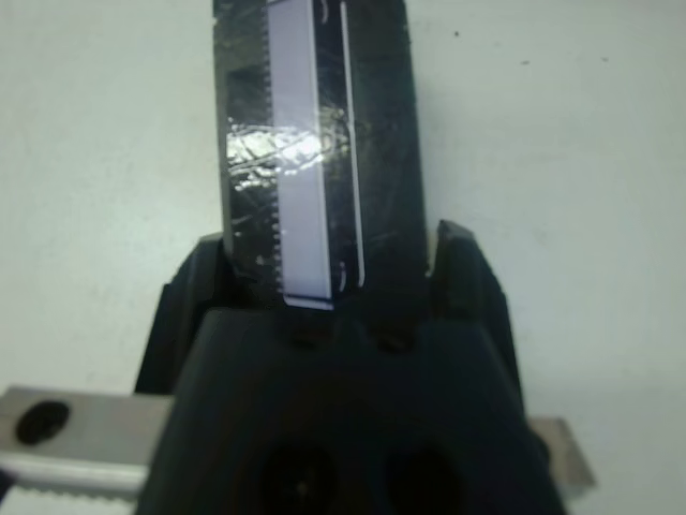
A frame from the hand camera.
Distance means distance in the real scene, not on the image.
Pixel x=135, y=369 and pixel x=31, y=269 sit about 5 cm from each other.
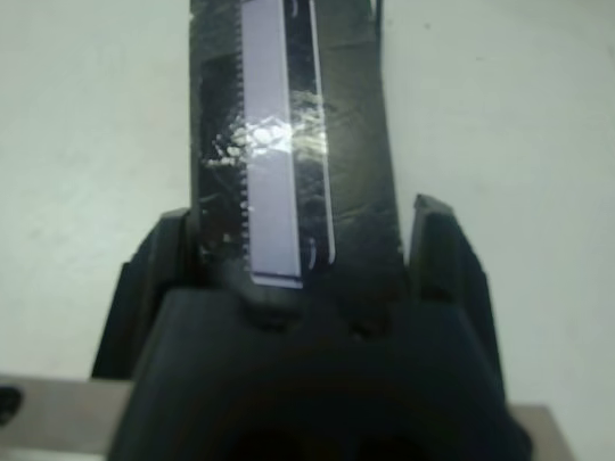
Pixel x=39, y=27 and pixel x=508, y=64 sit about 22 cm from each other.
